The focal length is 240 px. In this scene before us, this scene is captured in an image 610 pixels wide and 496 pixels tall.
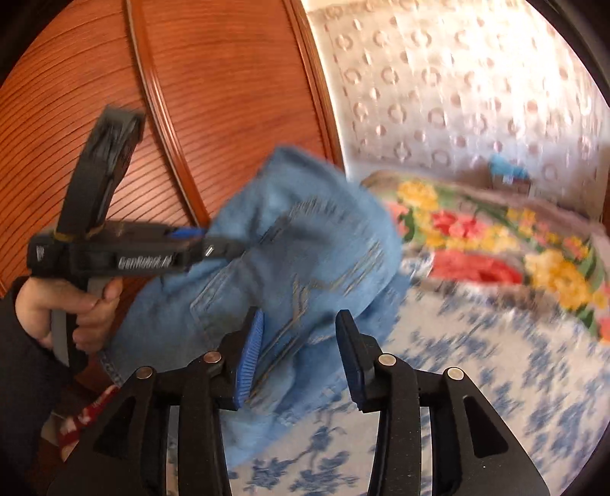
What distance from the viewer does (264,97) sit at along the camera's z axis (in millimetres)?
707

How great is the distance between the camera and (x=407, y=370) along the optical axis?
7.3 cm

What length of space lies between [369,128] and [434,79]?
2.362ft

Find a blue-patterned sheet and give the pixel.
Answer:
(477,363)

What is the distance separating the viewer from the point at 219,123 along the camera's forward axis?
617 mm

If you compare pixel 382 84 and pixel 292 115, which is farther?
pixel 382 84

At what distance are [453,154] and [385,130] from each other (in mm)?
579

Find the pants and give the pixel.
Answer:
(290,252)

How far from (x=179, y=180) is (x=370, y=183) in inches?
35.73

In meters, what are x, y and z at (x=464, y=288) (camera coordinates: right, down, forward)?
(0.396, 0.084, 0.455)

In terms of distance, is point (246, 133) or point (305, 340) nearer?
point (305, 340)

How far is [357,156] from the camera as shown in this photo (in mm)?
1919

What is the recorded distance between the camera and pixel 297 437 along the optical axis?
0.510ft

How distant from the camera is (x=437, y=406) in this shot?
0.205ft

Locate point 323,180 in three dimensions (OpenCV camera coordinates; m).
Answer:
(0.021, -0.061, 0.191)

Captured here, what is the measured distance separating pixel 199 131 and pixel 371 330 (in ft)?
2.22

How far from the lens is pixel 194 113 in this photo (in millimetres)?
549

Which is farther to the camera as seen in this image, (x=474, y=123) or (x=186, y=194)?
(x=474, y=123)

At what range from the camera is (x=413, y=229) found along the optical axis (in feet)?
2.51
